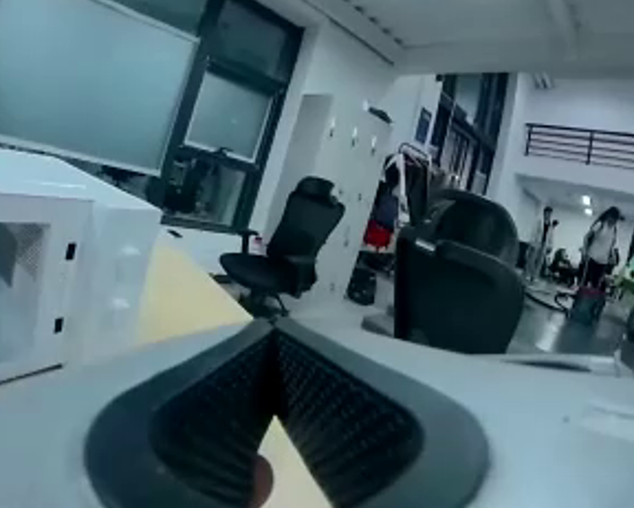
**Check whether the distance from the camera to the spot at (390, 188) is below 200 cm.**
no

**What distance separates the spot at (390, 221) from the camera?**
368 cm

**What is the depth value of the spot at (410, 280)?**
100 cm

**Give me the depth of the spot at (133, 27).**
187 cm

**farther from camera: the spot at (34, 111) or the spot at (461, 91)?**
the spot at (461, 91)

**Estimate the camera's range to the spot at (260, 31).**
257 cm

